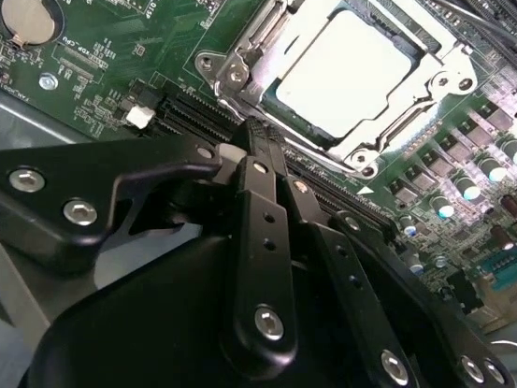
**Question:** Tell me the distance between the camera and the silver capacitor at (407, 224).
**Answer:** 192 mm

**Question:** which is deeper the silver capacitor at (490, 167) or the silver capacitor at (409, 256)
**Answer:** the silver capacitor at (409, 256)

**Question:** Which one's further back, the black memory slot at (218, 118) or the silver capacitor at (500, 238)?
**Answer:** the silver capacitor

